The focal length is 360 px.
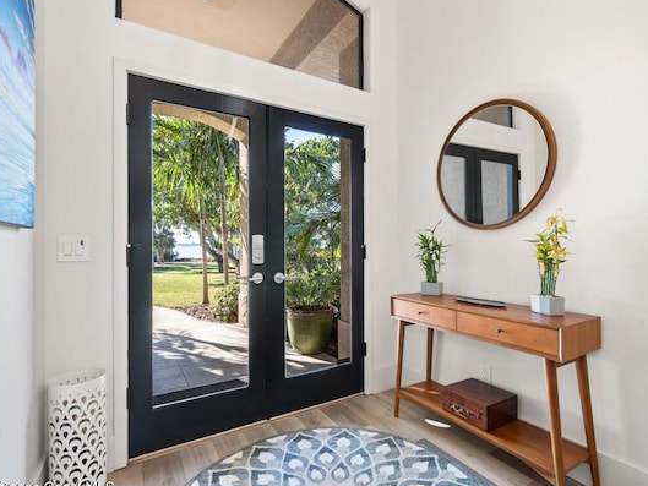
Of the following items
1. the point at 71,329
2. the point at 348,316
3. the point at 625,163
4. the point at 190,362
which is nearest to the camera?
the point at 625,163

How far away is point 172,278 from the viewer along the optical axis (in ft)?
7.22

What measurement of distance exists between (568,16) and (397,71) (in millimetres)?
1407

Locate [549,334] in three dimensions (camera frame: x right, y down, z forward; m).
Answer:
(0.99, 0.40, 1.52)

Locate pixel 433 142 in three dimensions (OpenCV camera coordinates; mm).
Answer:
(828, -756, 2700)

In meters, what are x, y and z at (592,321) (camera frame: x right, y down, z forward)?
(1.27, 0.37, 1.64)

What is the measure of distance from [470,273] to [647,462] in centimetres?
123

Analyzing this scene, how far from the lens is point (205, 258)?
232 centimetres

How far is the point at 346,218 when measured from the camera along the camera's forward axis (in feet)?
9.40

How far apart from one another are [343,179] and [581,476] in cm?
232

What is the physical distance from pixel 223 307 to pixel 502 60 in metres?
2.35

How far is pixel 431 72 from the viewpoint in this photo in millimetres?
2715

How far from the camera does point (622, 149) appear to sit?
1.63 meters

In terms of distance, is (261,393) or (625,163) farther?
(261,393)

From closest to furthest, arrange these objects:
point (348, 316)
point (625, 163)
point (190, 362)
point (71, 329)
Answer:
point (625, 163) < point (71, 329) < point (190, 362) < point (348, 316)

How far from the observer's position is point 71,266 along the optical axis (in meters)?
1.92

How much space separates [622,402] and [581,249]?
29.1 inches

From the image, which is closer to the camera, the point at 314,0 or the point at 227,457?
the point at 227,457

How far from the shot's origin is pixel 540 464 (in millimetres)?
1585

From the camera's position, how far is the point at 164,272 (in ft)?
7.14

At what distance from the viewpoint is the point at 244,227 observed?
2417mm

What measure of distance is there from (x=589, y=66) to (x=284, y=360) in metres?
2.45
